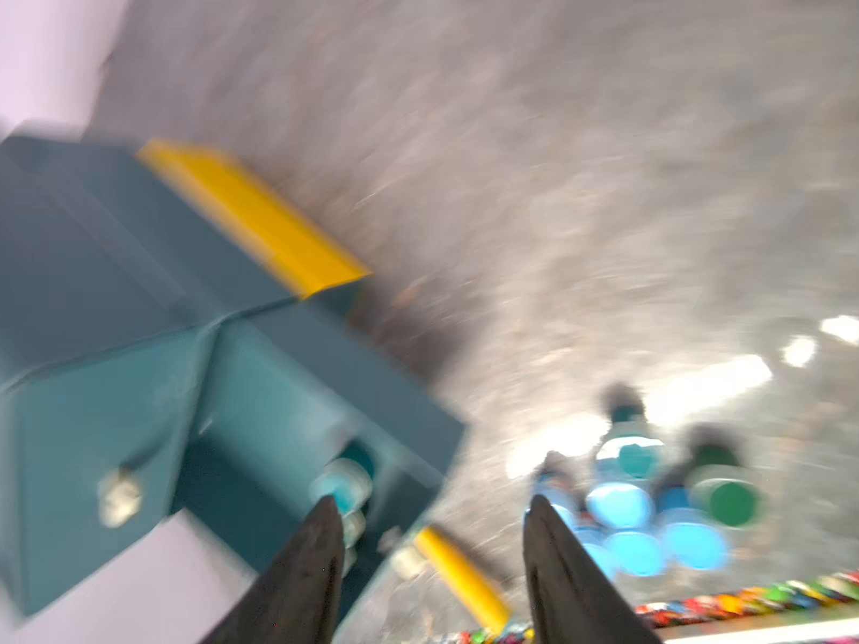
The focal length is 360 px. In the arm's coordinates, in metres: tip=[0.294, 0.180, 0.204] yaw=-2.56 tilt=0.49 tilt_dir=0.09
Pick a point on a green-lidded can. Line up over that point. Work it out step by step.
Green-lidded can: at (722, 484)
Spot straight below the gripper: (544, 329)
Offset right in the image ≈ 0.110 m
Offset up in the image ≈ -0.065 m
Image right, in the arm's axes = (cos(yaw), sin(yaw)) = (cos(-2.56), sin(-2.56)) = (-0.836, -0.549)
Image up, in the arm's axes = (-sin(yaw), cos(yaw)) = (0.549, -0.836)
Move = offset right × image right + offset up × image up = 0.110 × (-0.836, -0.549) + (-0.065) × (0.549, -0.836) = (-0.128, -0.006) m
New position = tip + move = (0.294, 0.180) + (-0.128, -0.006) = (0.166, 0.174) m
Distance to move = √((-0.128)² + (-0.006)²) = 0.128 m
Lined up already (within 0.02 m)? 0.128 ≥ 0.02, so no
